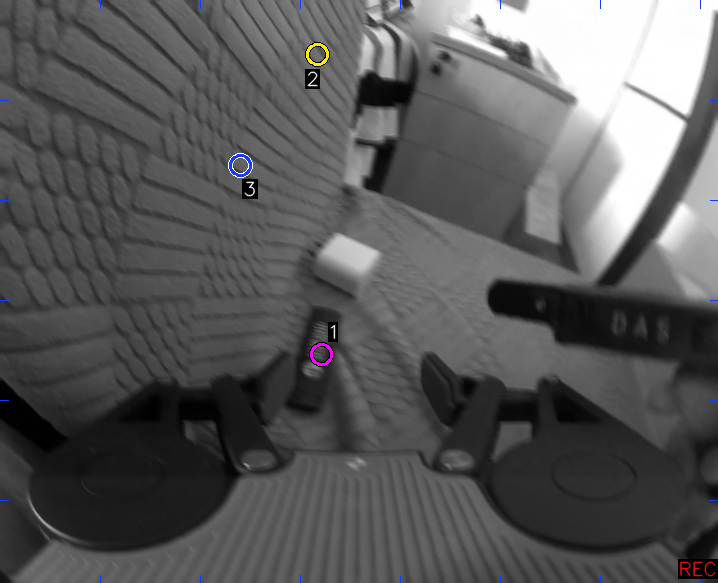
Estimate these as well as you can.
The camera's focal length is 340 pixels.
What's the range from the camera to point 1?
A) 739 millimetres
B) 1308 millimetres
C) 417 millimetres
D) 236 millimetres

D)

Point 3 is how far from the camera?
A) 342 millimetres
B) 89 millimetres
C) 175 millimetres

C)

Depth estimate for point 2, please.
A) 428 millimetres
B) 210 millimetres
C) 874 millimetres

B)

